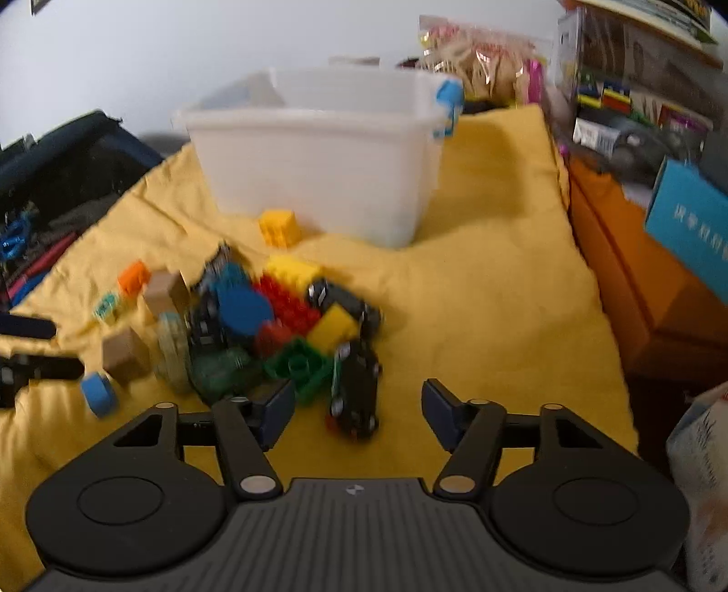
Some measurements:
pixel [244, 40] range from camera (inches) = 24
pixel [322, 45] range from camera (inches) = 24
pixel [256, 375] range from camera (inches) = 8
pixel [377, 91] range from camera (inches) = 14
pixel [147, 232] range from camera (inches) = 14
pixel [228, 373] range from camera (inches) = 8
